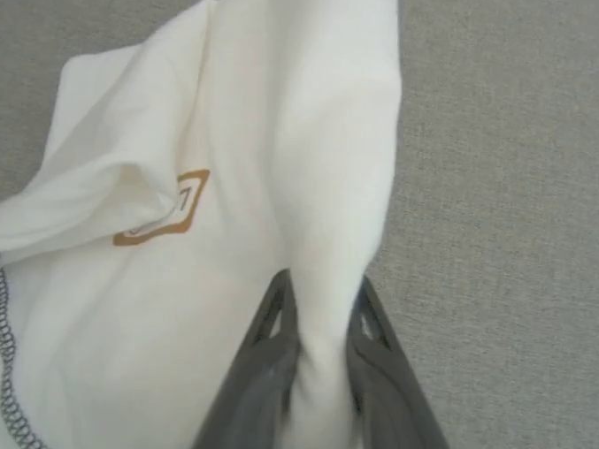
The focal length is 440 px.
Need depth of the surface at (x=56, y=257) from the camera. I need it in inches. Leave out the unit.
5.8
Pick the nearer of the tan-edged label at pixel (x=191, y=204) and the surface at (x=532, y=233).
tan-edged label at pixel (x=191, y=204)
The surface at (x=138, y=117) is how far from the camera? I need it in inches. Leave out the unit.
5.4
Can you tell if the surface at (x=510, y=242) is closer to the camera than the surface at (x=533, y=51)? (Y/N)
Y
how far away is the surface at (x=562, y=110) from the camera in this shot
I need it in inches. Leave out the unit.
9.2
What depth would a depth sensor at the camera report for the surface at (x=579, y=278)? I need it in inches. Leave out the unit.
8.1
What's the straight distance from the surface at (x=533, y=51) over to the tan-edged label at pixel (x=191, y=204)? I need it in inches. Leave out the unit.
8.5
